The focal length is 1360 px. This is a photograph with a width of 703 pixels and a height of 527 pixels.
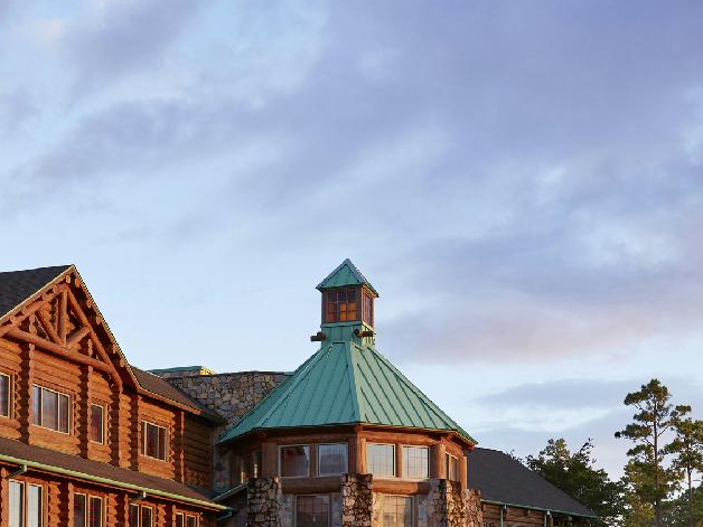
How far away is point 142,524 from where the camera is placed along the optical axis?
46.1m

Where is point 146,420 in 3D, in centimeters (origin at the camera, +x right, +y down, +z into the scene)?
(-752, 577, 4992)

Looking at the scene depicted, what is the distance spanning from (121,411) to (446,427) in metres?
13.0

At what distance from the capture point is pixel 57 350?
1707 inches

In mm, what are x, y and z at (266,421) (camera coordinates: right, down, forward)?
(-3282, 6161, 52791)

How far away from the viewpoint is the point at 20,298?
41.4m

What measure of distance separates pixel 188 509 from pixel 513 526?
22.2 meters

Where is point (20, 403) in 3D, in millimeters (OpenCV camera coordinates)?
(-9928, 4225, 41080)

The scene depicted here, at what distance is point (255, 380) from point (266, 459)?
6.06 m

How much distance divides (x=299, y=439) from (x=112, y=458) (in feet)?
27.4

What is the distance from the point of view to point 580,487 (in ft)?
251

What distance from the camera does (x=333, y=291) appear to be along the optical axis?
60693 mm

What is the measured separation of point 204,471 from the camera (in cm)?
5583

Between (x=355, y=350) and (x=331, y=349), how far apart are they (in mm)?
1143

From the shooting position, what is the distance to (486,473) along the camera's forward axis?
6882 cm

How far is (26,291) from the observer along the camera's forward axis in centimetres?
4203

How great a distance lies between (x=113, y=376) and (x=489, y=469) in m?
28.3

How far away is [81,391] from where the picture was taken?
45108 mm
